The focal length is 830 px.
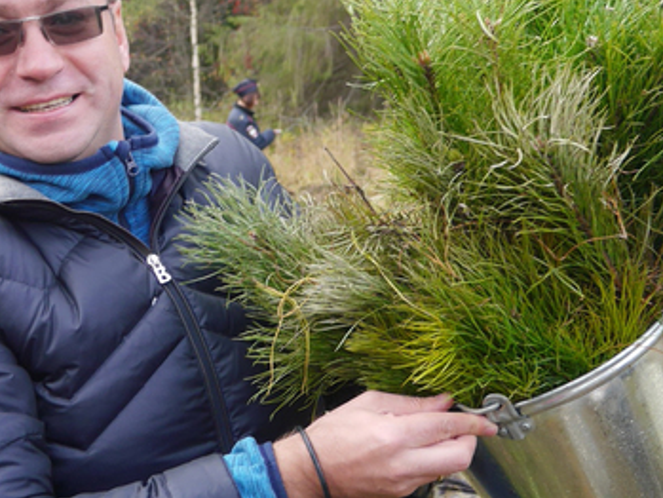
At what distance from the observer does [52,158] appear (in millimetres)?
1466

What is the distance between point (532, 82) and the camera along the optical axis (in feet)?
3.80

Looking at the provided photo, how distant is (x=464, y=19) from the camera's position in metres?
1.18

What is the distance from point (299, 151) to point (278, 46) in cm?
233

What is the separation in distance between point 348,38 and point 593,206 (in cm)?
51

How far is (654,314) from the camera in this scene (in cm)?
121

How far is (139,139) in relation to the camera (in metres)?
1.60

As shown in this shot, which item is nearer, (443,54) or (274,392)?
(443,54)

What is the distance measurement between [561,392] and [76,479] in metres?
0.81

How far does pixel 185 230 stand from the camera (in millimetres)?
1572

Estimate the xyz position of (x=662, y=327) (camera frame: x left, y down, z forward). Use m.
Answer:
(-0.45, 0.11, 1.17)

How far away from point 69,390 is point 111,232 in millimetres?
290

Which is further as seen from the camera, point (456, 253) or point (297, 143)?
point (297, 143)

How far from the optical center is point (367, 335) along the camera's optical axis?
1.27 m

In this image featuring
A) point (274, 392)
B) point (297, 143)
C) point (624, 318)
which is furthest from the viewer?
point (297, 143)

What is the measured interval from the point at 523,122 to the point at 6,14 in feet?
3.05

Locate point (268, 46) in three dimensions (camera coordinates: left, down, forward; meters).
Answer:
(1.04, -3.34, 13.64)

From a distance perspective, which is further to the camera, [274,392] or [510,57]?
[274,392]

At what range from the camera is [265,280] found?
1421 millimetres

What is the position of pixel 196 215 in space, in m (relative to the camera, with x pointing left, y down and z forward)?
(0.25, -0.06, 1.50)

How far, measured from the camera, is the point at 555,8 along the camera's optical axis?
4.14 ft

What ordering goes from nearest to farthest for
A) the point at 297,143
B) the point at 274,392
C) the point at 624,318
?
the point at 624,318, the point at 274,392, the point at 297,143

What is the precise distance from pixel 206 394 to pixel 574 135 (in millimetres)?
781
